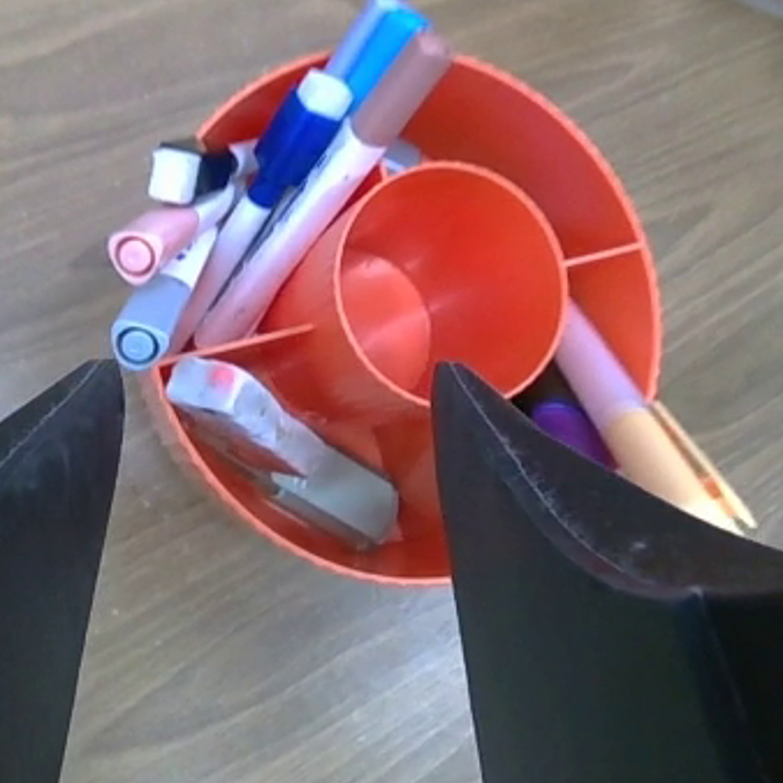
How far am I from the central cup at (429, 283), measured at the fingertips? Measure in cm. Answer in JSON. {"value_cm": 15.1}
Lateral shift needed to align the end effector with the red-orange bowl at (587, 202)? Measure in cm. Answer in JSON. Count right as positive. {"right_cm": 9.2}
Where does the yellow pen at (679, 478) sit laterally compared with the fingertips? Measure in cm. Answer in JSON. Count right as positive. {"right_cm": 8.9}
From the tips of the fingers, how far is it to the pink marker at (598, 364)? Measure in cm. Answer in JSON. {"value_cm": 13.3}
